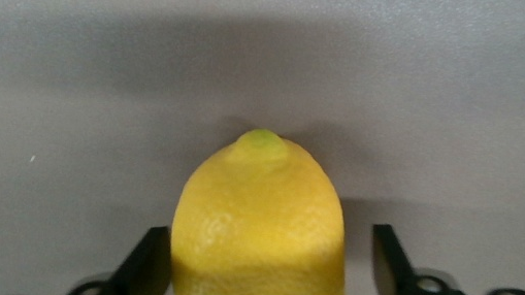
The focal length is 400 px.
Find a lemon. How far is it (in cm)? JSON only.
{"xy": [257, 229], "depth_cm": 12.2}
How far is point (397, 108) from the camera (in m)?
0.158
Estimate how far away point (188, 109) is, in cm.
16.2
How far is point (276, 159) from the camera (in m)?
0.140
